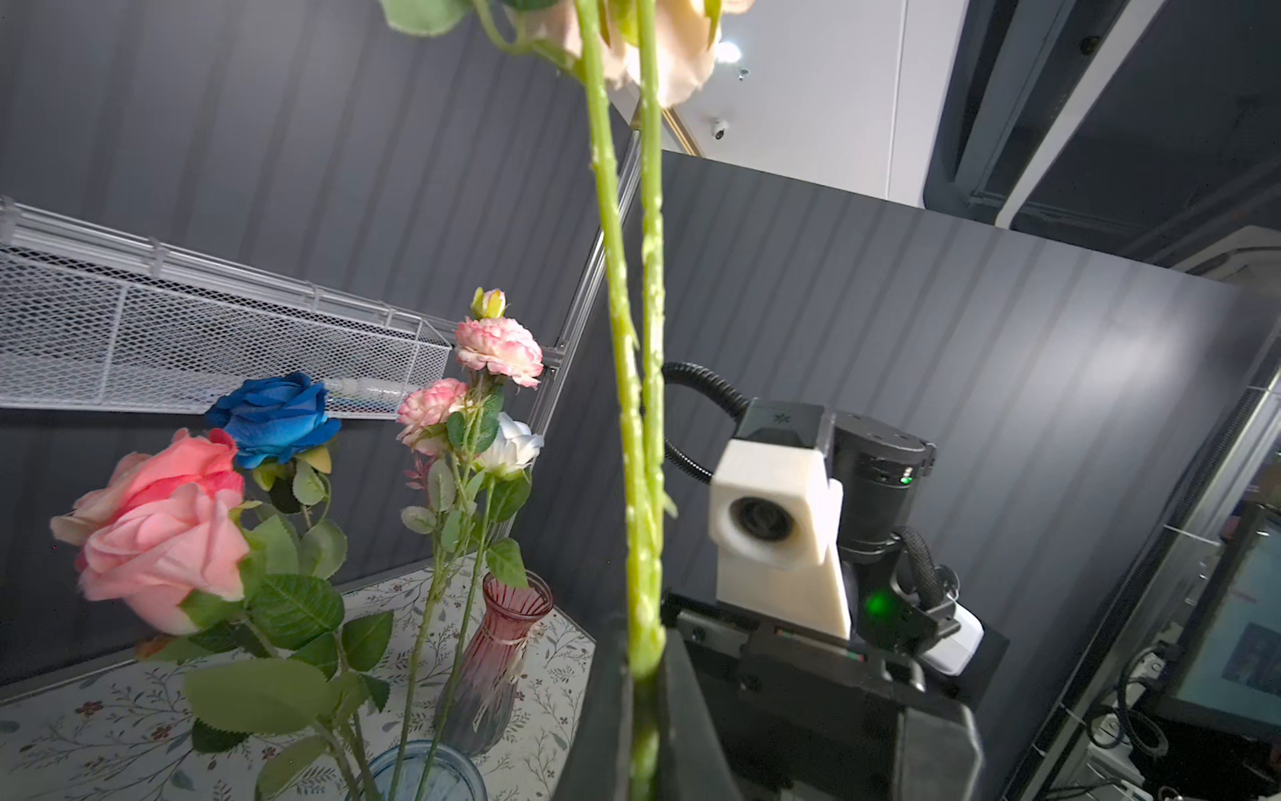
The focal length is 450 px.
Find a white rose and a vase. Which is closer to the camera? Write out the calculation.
White rose: pixel (514, 448), depth ≈ 41.8 cm
Vase: pixel (491, 665), depth ≈ 58.0 cm
Compare the depths: 41.8 < 58.0
Closer to the camera: white rose
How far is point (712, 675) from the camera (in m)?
0.178
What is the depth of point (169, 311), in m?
0.430
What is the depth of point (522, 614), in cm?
58.1
